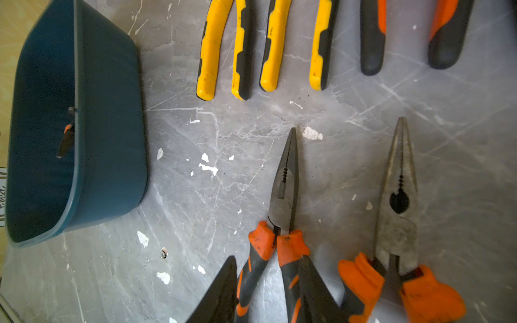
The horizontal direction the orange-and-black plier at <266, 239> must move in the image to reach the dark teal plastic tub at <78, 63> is left.
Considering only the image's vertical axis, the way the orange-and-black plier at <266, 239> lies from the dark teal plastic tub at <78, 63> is down.
